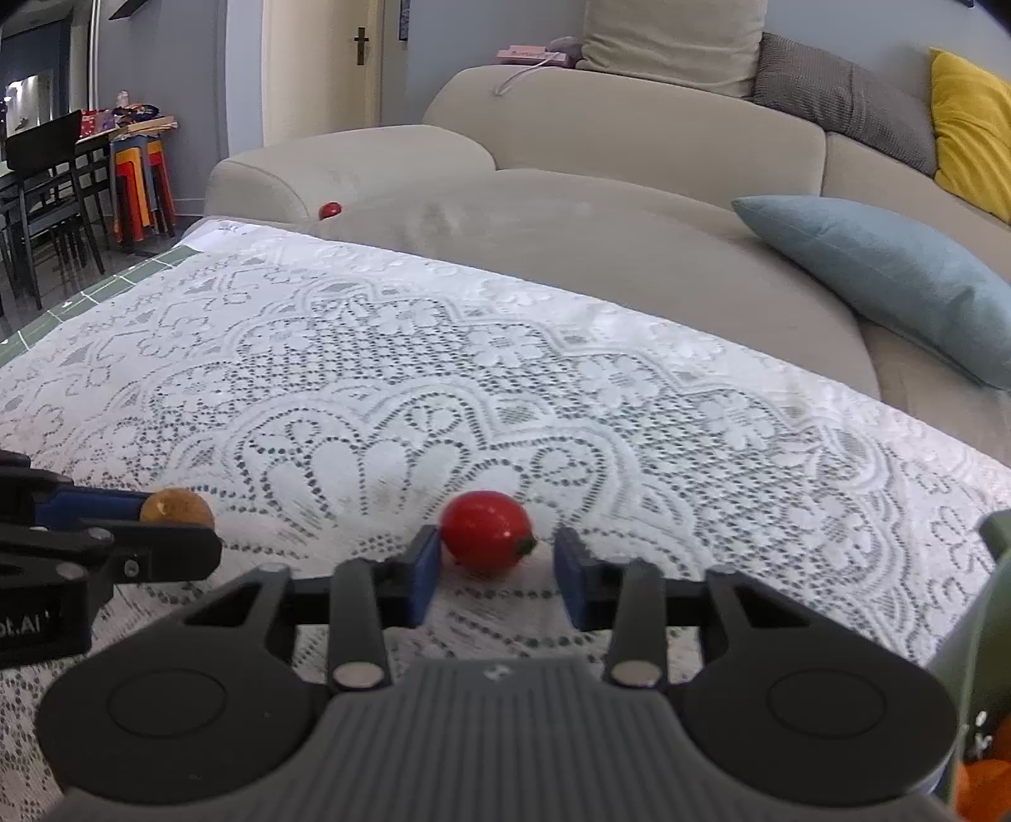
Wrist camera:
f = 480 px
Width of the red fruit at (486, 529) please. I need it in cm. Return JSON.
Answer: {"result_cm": 2.6}
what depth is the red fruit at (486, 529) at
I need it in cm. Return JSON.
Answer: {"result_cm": 13.6}
